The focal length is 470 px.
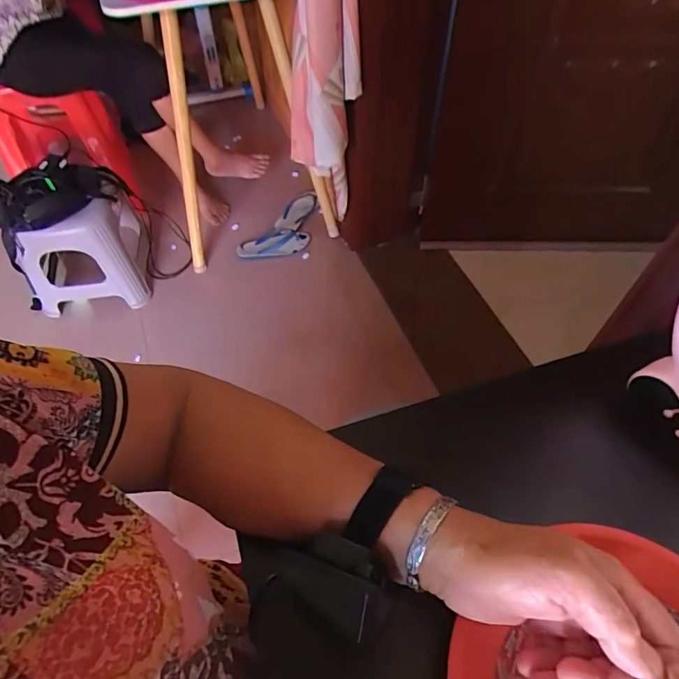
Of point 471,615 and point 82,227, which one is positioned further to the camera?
point 82,227

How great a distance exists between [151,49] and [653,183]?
1518 mm

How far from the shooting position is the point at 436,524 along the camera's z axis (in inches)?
10.30

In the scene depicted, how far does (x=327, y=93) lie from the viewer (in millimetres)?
1038

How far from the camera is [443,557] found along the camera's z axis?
0.254 m

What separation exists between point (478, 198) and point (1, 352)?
58.75 inches

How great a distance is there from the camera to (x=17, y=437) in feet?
0.743

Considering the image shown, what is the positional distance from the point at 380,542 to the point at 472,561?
5.3 centimetres

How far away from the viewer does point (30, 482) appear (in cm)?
23.1

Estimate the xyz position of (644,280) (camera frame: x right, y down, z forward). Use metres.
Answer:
(0.341, -0.066, 0.530)

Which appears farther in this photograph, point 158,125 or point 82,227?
point 158,125

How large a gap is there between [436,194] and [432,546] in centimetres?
141.6

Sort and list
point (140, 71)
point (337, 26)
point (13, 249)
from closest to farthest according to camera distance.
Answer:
point (337, 26), point (13, 249), point (140, 71)

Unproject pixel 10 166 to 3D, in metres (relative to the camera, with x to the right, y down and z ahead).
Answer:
(-0.968, -0.509, 1.396)

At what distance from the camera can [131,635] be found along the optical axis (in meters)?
0.223

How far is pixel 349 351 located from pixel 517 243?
0.677 meters

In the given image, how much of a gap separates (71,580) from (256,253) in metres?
1.389

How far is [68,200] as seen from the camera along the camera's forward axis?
1192 millimetres

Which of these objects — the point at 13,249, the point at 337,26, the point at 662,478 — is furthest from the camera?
the point at 13,249

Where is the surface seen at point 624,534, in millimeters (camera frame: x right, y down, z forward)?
(193, 132, 321)

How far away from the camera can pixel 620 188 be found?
148.9 centimetres

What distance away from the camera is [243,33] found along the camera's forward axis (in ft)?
5.553
